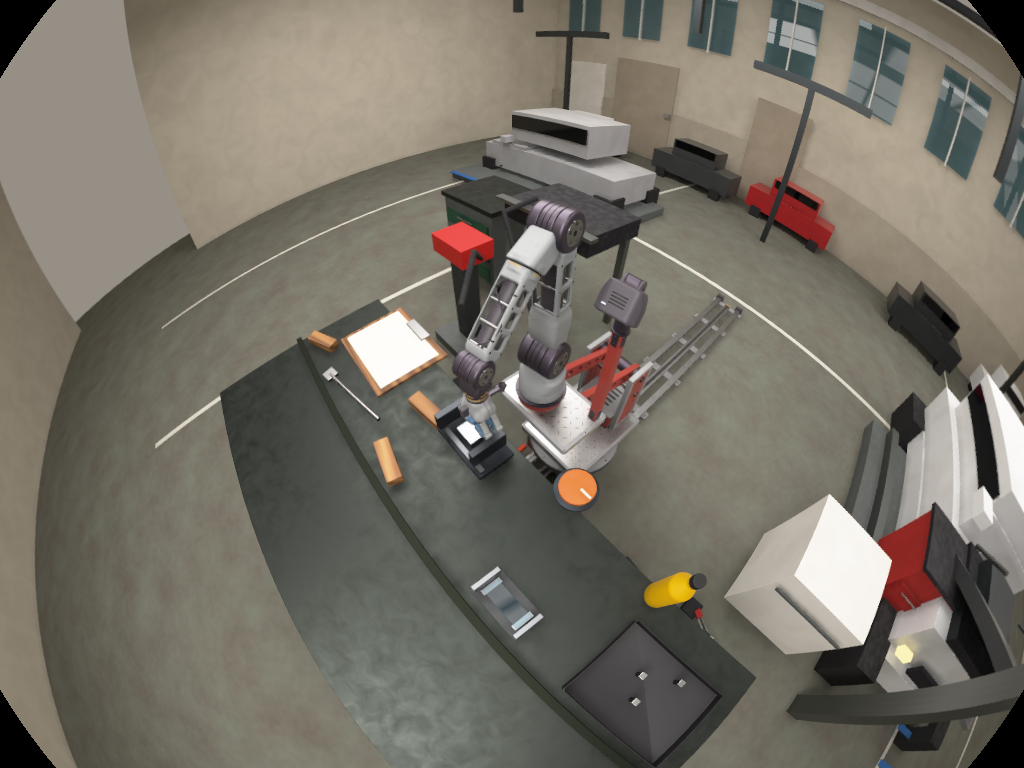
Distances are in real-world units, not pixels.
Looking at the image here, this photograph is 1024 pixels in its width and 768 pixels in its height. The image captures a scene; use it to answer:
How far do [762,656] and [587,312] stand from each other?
2689 millimetres

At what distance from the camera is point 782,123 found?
11.649ft

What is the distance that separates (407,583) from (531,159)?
15.902ft

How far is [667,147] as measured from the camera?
5.198 meters

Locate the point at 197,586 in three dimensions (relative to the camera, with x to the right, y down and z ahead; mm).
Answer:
(-1929, 1242, 1345)

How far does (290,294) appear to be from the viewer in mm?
3039

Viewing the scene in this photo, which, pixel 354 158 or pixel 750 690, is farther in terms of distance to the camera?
pixel 354 158

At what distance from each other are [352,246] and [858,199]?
7.464m

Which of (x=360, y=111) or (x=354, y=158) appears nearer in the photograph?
(x=360, y=111)

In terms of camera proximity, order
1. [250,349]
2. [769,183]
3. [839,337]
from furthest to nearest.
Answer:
1. [769,183]
2. [839,337]
3. [250,349]

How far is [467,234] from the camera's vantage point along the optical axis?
1934 millimetres

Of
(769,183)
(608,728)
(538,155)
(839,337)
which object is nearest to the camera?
(608,728)

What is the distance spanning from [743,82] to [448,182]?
17.763 feet

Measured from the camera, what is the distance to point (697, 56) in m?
3.878

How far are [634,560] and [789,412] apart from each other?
173.4 centimetres

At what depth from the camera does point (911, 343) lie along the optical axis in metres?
2.822

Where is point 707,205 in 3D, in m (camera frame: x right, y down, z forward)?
(3.056, -2.790, 4.565)

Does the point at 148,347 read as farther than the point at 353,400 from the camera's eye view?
Yes

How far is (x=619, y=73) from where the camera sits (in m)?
5.159

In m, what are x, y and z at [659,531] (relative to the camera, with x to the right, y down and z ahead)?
(0.793, 0.793, 1.712)

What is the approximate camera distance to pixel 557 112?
12.772 feet

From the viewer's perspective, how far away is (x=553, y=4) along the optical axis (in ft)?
15.631

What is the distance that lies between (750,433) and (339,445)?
7.943ft
